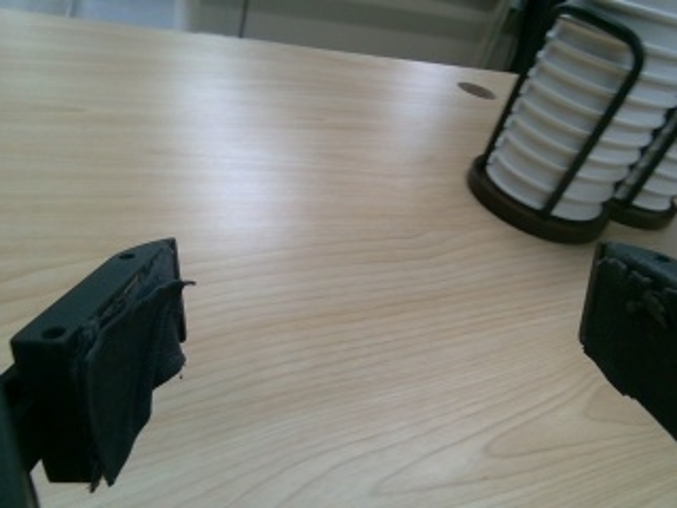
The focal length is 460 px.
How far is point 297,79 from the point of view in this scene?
44.2 cm

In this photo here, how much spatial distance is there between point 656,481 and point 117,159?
0.309m

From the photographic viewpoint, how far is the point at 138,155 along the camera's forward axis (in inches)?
10.93

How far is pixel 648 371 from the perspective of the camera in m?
0.080

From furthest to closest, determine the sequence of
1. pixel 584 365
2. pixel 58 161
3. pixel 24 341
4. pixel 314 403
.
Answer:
pixel 58 161
pixel 584 365
pixel 314 403
pixel 24 341

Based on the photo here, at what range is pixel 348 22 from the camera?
1.671 metres

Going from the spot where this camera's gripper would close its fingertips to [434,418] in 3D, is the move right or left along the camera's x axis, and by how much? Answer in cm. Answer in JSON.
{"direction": "right", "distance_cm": 3.0}

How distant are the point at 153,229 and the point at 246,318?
0.073 m

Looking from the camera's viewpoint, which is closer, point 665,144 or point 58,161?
point 58,161

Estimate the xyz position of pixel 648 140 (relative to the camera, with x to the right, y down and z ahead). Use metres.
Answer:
(0.193, -0.071, 0.285)

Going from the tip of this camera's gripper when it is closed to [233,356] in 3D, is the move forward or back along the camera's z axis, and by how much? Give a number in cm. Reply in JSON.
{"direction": "forward", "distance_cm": 7.0}

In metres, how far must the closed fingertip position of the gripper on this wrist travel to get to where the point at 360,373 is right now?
0.090

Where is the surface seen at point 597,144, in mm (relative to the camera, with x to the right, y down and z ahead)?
(156, -66, 276)

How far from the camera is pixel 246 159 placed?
303mm

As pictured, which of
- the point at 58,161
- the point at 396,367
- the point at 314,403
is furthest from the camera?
the point at 58,161

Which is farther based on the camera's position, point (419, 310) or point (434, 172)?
point (434, 172)

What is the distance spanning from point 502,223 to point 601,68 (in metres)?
0.109

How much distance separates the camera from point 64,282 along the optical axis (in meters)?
0.192

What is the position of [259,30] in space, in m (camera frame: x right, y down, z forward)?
(-0.271, -0.762, 1.561)

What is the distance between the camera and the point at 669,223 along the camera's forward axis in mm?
369

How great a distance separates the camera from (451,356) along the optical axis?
0.212 m

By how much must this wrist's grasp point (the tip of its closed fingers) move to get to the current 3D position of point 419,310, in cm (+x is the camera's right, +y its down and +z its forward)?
(3.2, 2.1, 11.7)

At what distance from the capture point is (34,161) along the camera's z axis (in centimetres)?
24.9

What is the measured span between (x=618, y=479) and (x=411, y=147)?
273 millimetres

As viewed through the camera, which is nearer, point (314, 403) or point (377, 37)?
point (314, 403)

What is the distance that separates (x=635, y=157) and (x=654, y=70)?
60mm

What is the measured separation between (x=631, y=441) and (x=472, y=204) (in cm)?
18.0
